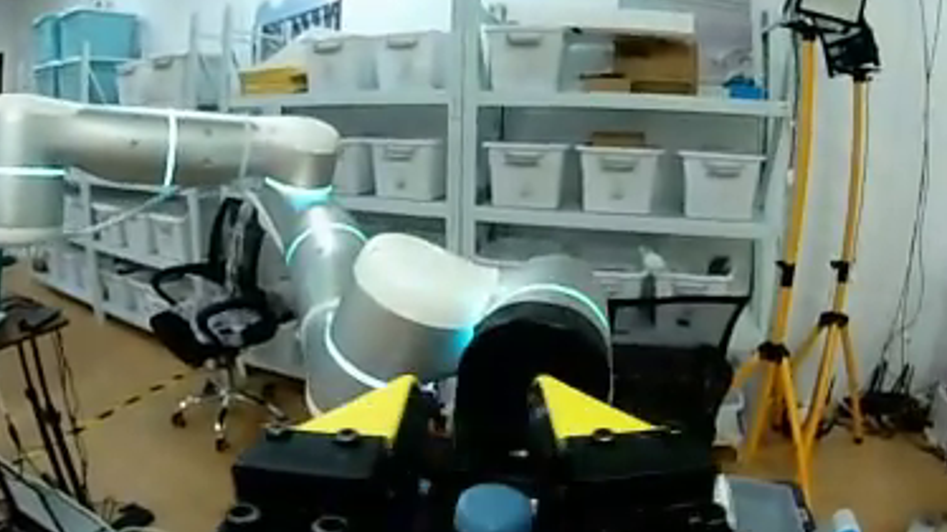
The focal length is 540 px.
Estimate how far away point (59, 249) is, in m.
3.025
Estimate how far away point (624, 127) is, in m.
2.160
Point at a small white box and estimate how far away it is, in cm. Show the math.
Location: (527, 168)
Edge pixels: (492, 176), (560, 176)
Apparent span = 560 - 492 = 68 px
Actual span ≈ 24.0 cm
Depth = focal length * actual span / apparent span = 540 * 24.0 / 68 = 190.6 cm
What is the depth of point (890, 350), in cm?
190.3
